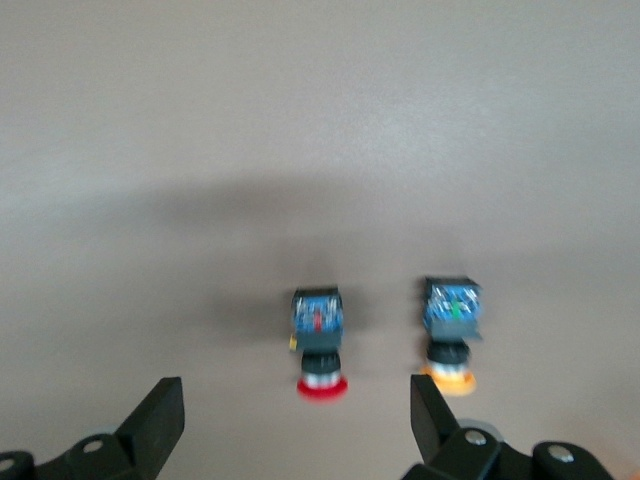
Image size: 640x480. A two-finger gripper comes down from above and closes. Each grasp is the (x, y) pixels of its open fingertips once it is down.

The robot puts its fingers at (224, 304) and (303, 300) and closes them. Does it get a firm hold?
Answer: No

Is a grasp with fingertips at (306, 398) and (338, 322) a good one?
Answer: No

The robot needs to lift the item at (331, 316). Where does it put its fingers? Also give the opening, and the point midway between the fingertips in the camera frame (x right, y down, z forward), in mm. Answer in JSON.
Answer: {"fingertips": [[278, 340], [357, 336]], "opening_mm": 59, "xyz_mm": [-3, 73, 293]}

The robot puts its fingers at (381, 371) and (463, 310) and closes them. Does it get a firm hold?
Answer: No

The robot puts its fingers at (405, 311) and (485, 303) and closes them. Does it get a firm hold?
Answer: Yes

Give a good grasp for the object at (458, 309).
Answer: [[407, 303], [483, 303]]

